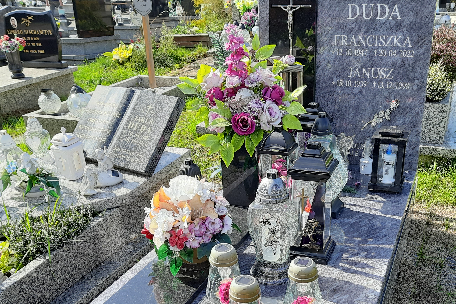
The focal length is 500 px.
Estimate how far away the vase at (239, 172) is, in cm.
205.9
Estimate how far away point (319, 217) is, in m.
1.551
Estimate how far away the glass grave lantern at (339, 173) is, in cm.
193.2
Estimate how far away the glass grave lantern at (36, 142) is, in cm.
280.9
